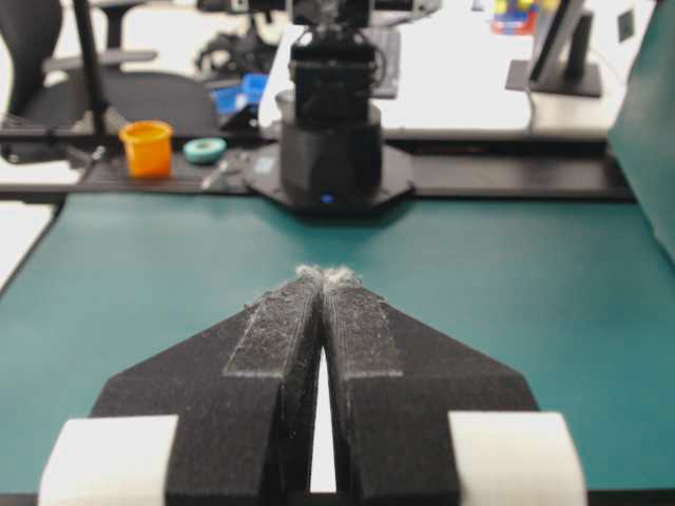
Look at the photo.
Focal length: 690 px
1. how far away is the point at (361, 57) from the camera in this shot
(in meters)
Its depth is about 0.690m.
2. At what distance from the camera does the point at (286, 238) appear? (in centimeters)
The point at (286, 238) sits about 75.6cm away.
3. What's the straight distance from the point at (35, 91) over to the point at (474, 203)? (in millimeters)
I get 1118mm.
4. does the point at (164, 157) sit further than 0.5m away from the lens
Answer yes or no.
Yes
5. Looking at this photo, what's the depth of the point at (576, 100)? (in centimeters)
Somewhere near 114.2cm.
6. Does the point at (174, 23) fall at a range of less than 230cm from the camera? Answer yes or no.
No
